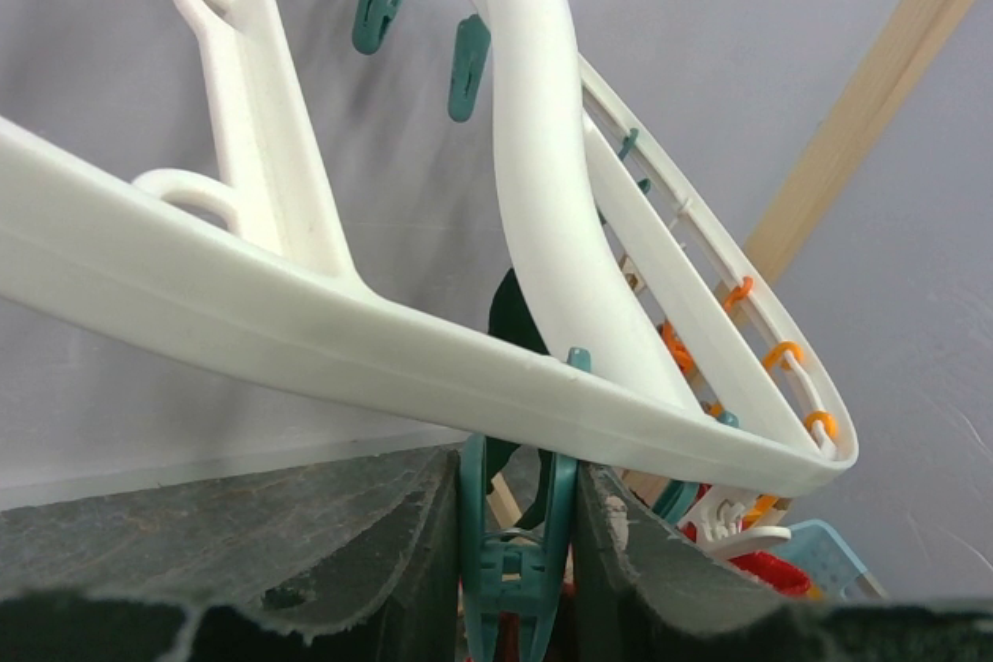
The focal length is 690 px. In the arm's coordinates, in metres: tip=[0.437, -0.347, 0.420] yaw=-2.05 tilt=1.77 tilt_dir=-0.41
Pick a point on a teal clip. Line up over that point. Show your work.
Teal clip: pixel (509, 569)
Where the gripper would land: (517, 463)
Error right in the picture ≈ 0.000 m
Error up in the picture ≈ -0.025 m
Picture right, in the arm's axes = (cos(yaw), sin(yaw)) = (cos(-2.05), sin(-2.05)) = (-0.461, -0.887)
Picture up, in the arm's axes = (-sin(yaw), cos(yaw)) = (0.887, -0.461)
Move = error right · picture right + error up · picture up = 0.000 · (-0.461, -0.887) + (-0.025) · (0.887, -0.461) = (-0.022, 0.012) m
Target = tip + move = (0.437, -0.347) + (-0.022, 0.012) = (0.415, -0.335) m
Length of the move = √((-0.022)² + 0.012²) = 0.025 m
Already lined up (within 0.02 m)? 0.025 ≥ 0.02, so no
